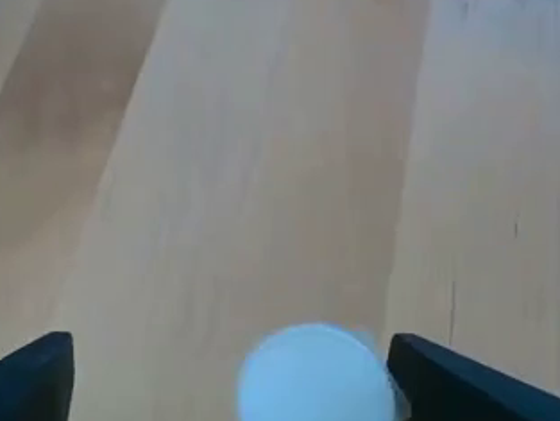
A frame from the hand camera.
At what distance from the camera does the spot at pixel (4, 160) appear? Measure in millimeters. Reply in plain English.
In this image, the depth of the spot at pixel (4, 160) is roughly 184 mm.
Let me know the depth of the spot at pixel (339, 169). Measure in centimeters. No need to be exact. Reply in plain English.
The z-distance from the camera to the spot at pixel (339, 169) is 19 cm.
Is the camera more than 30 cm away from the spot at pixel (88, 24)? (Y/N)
N
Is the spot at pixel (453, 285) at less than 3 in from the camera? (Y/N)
N
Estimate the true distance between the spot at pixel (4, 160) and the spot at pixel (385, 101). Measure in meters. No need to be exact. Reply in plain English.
The segment joining the spot at pixel (4, 160) and the spot at pixel (385, 101) has a length of 0.13 m.
